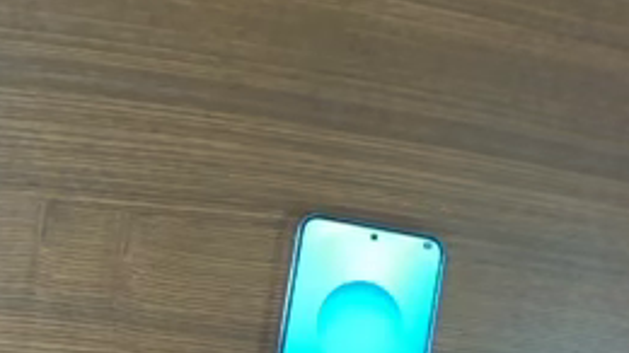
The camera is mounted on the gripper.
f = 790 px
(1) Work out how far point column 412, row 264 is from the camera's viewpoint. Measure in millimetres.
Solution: roughly 368 mm
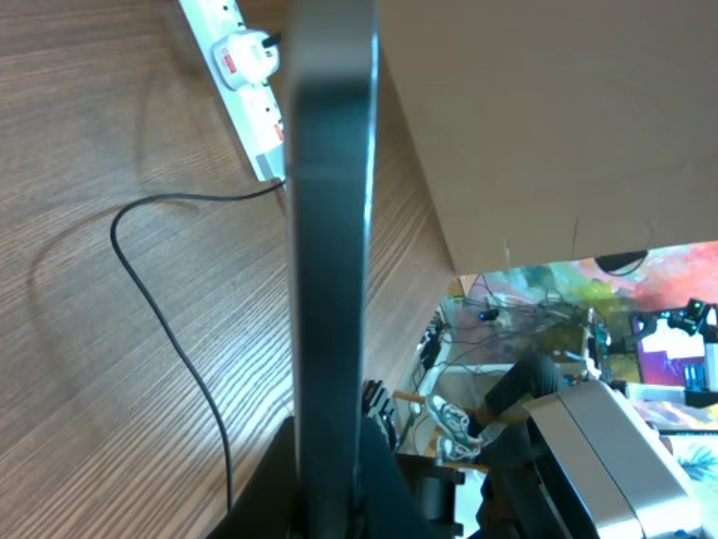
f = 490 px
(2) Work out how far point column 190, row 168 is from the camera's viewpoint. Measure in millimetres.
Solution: roughly 459 mm
